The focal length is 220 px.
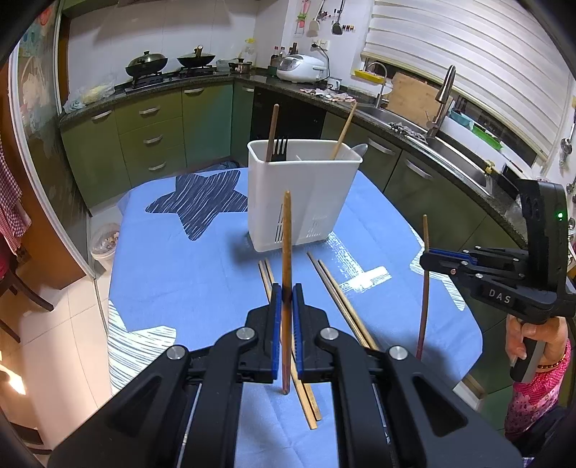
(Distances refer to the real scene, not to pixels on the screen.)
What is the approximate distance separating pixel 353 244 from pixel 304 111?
89.5cm

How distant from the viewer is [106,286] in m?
0.92

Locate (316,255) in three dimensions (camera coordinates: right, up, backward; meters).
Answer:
(0.049, -0.031, -0.357)

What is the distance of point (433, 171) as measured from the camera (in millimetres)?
649

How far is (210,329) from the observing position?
25.0 centimetres

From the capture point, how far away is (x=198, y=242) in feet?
1.12

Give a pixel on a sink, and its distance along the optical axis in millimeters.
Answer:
(450, 151), 811 millimeters

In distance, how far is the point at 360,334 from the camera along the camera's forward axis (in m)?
0.27

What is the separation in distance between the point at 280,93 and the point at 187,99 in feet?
2.21

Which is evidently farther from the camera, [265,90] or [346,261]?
[265,90]

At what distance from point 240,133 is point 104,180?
108.9 centimetres

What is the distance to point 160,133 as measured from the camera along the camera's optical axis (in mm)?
1235

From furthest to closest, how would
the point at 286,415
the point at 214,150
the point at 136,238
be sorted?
the point at 214,150 → the point at 136,238 → the point at 286,415

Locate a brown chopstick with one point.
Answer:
(287,224)

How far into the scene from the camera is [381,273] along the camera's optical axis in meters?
0.35

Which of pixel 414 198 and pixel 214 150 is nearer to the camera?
pixel 414 198

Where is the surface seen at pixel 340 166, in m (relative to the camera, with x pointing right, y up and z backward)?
(0.069, 0.088, -0.261)

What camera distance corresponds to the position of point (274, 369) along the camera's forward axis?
0.217ft

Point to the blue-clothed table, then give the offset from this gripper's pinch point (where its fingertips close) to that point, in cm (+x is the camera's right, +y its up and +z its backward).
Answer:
(188, 288), offset (-13.6, -3.8, -15.2)

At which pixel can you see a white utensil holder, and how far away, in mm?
[302,194], 279 mm

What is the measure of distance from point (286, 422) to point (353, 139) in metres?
0.98
